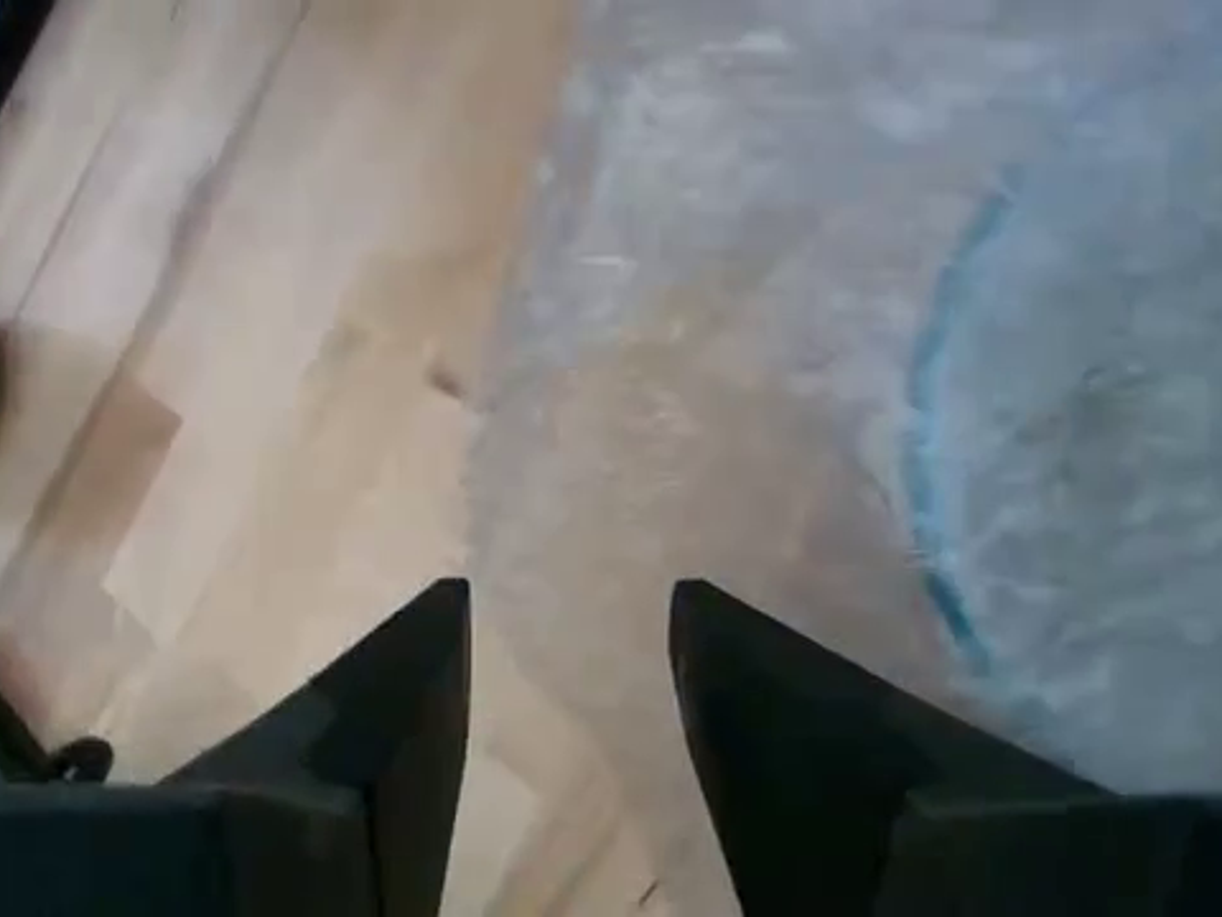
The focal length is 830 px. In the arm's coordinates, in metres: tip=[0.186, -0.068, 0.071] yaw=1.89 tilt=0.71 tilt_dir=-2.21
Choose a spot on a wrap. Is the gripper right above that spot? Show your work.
Wrap: pixel (828, 383)
Spot straight below the gripper: (721, 627)
Error right in the picture ≈ 0.026 m
Error up in the picture ≈ 0.054 m
Picture right, in the arm's axes = (cos(yaw), sin(yaw)) = (cos(1.89), sin(1.89)) = (-0.314, 0.949)
Picture up, in the arm's axes = (-sin(yaw), cos(yaw)) = (-0.949, -0.314)
Move = error right × picture right + error up × picture up = 0.026 × (-0.314, 0.949) + 0.054 × (-0.949, -0.314) = (-0.059, 0.008) m
New position = tip + move = (0.186, -0.068) + (-0.059, 0.008) = (0.127, -0.060) m
Distance to move = √((-0.059)² + 0.008²) = 0.060 m
Lined up (within 0.02 m)? 0.060 ≥ 0.02, so no
